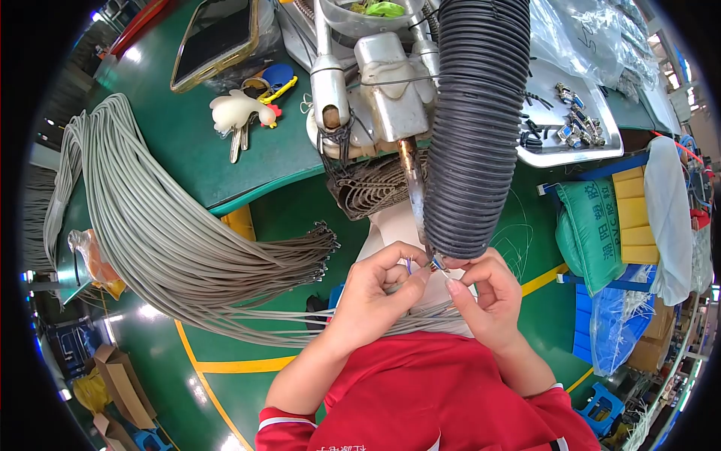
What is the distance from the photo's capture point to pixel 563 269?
2.921 feet

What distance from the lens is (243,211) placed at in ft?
2.677

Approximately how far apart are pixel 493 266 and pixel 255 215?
105.1 centimetres

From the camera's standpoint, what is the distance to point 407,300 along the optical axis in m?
0.181

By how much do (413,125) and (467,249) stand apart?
3.21 inches

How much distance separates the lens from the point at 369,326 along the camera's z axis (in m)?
0.183

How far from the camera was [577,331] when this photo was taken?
0.897m

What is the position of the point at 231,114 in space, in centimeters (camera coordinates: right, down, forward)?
(-11.7, -9.5, 14.2)

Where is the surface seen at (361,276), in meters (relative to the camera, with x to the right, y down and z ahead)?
(-0.013, 0.037, 0.194)

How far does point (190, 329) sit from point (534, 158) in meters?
1.438

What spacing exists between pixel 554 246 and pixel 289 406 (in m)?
1.249

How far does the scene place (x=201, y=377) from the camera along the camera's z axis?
2.624ft

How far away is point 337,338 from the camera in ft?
0.631

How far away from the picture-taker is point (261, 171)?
0.548 ft

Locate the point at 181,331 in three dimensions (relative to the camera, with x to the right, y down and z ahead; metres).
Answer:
(-1.059, 0.535, 0.830)

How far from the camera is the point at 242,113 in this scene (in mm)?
147
